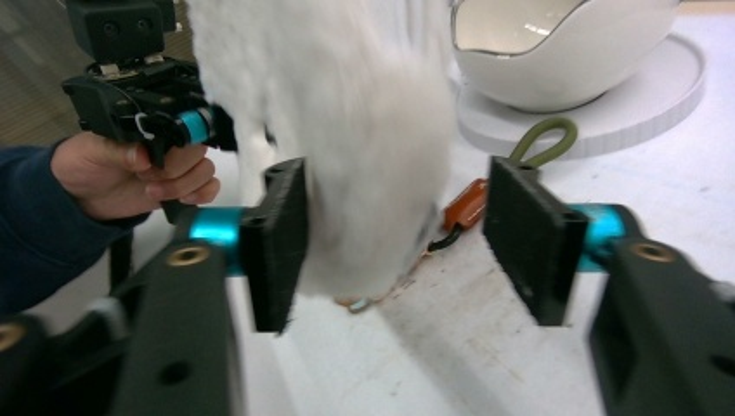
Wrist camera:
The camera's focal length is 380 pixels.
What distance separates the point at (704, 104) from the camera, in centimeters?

Roughly 23 cm

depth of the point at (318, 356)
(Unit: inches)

Roughly 8 in

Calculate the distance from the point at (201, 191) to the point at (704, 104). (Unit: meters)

Roughly 0.34 m

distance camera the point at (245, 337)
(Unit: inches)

Roughly 9 in

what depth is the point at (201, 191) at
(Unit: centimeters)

Roughly 28 cm

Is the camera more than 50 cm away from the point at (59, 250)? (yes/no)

No

